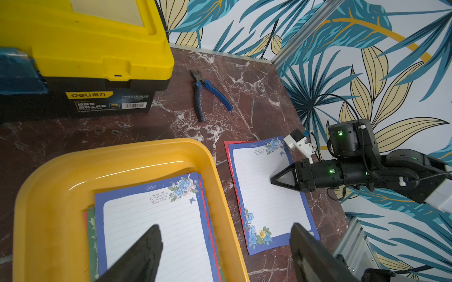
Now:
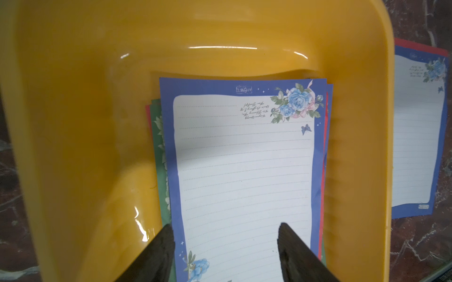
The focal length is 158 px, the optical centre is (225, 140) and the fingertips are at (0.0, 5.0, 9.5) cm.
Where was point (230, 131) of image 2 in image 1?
[143, 214]
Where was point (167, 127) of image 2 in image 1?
[99, 222]
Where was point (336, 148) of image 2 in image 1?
[211, 206]
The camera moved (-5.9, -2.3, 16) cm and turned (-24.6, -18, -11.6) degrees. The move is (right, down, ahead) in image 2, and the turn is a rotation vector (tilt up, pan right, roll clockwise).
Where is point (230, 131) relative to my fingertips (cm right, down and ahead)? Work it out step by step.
Same point in image 1: (143, 214)
Lens distortion: small
With the camera's turn undone = (143, 214) rotated by (24.6, 18, 11.6) degrees = (198, 128)
Shift in x = 198 - 230 = -32 px
Pixels from centre = 198 - 225 = -27 px
Depth = (focal length · move right - pixels from centre · move ahead) / shift = (158 · (-5.9) - (-27) · 16) / (-32) = (-932.2 - (-432)) / (-32) = -500.2 / (-32) = 15.6 cm
Right of the camera = (x - centre x) · depth / focal length = (230 - 225) · 15.6 / 158 = 0.5 cm
Down from the camera = (y - centre y) · depth / focal length = (131 - 140) · 15.6 / 158 = -0.9 cm
From the fingertips = (right, down, depth) - fingertips = (0.5, -0.9, 15.6) - (0.0, 5.0, 9.5) = (0.5, -5.9, 6.1) cm
If I closed now, would that point be between the fingertips? no
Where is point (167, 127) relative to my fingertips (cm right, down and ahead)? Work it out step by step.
Same point in image 1: (99, 222)
Lens distortion: small
With the camera's turn undone = (99, 222) rotated by (24.6, 18, 11.6) degrees = (168, 125)
Shift in y = 125 - 127 = -2 px, too small to triangulate
Depth by eye ≈ 14.3 cm
Right of the camera ≈ -5.2 cm
Down from the camera ≈ -1.0 cm
From the fingertips = (right, down, depth) - fingertips = (-5.2, -1.0, 14.3) - (0.0, 5.0, 9.5) = (-5.2, -6.0, 4.8) cm
If I closed now, would that point be between the fingertips? no
